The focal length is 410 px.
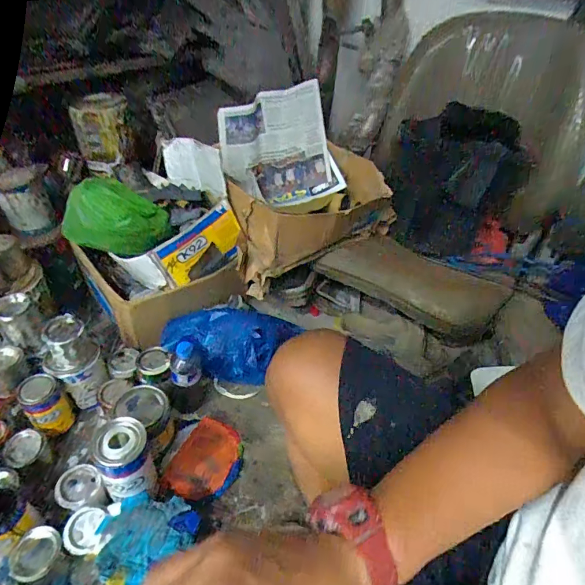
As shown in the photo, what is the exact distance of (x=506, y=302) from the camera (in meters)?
0.96

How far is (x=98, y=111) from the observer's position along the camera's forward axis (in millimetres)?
1108

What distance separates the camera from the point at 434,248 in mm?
1077

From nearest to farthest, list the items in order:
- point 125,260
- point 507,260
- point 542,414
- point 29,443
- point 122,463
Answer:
1. point 542,414
2. point 122,463
3. point 29,443
4. point 125,260
5. point 507,260

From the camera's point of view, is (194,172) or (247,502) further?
(194,172)

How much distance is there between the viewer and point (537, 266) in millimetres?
1073

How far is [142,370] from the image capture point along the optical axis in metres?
0.83

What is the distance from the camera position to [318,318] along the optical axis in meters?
1.18

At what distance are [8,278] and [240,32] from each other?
3.000ft

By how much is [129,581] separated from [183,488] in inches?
8.30

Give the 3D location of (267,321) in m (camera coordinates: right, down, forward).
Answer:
(-0.057, 0.068, 0.953)

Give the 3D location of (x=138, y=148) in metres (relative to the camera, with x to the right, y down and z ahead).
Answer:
(-0.481, -0.449, 1.284)

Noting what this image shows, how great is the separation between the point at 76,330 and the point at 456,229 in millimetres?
899

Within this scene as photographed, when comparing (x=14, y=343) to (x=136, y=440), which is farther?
(x=14, y=343)

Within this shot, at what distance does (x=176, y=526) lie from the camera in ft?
2.13

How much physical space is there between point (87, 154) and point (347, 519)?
1.22 m

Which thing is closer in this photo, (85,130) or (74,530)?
(74,530)

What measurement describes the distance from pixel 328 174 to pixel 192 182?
370 millimetres

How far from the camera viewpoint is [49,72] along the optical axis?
1042 millimetres

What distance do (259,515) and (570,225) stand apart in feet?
3.09

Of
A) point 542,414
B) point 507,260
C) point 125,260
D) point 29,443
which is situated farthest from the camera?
point 507,260

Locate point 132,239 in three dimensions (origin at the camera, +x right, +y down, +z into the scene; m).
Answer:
(-0.352, -0.118, 0.906)

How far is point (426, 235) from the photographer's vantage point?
1028 millimetres
